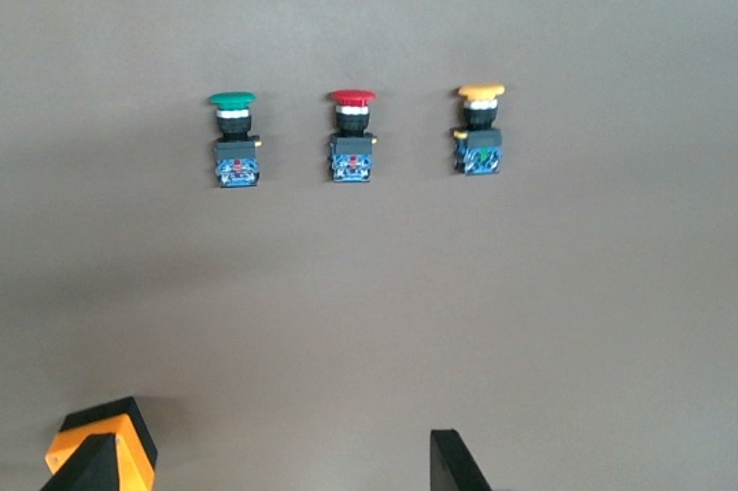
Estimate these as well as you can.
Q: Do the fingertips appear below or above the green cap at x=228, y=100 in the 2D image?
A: Below.
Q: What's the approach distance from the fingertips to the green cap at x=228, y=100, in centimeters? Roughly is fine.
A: 29 centimeters.
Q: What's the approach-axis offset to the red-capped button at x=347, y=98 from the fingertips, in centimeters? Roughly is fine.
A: 30 centimeters.
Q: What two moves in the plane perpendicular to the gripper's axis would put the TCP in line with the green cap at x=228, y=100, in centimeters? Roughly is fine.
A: Left 5 centimeters and up 15 centimeters.
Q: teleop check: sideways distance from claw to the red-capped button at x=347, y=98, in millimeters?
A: Right 46 millimeters.
